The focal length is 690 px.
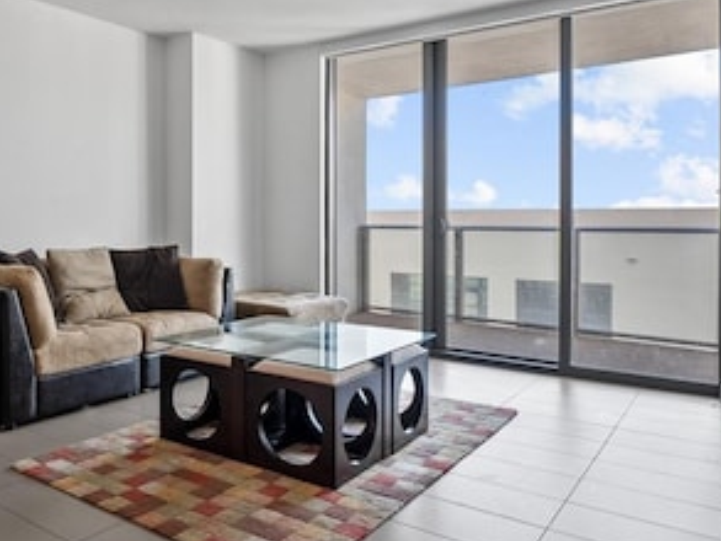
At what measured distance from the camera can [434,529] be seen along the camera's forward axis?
98.2 inches

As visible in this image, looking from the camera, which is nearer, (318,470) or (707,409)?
(318,470)

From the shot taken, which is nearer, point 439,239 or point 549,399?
point 549,399

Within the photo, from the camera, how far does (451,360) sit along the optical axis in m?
5.42

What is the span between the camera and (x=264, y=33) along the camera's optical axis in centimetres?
545

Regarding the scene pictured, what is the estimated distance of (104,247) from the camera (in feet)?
15.8

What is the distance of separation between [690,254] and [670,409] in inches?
55.4

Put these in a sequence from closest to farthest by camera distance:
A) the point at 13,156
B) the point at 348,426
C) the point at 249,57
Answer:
the point at 348,426 → the point at 13,156 → the point at 249,57

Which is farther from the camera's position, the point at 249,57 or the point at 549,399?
the point at 249,57

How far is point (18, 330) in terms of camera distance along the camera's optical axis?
316 centimetres

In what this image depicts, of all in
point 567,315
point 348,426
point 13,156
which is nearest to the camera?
point 348,426

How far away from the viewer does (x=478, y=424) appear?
3.76 m

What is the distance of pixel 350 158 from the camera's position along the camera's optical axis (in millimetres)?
6143

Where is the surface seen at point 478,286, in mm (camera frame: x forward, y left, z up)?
(5802, -869, -117)

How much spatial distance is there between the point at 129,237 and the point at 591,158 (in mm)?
3331

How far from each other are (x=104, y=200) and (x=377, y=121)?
2.43 metres

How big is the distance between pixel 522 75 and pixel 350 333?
106 inches

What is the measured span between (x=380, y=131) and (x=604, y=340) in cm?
233

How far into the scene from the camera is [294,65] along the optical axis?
237 inches

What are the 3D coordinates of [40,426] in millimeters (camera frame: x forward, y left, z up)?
(3268, 1631, -803)

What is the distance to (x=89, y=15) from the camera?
182 inches

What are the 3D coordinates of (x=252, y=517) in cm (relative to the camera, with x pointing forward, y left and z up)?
(243, 40, -87)

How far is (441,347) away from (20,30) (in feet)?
12.6
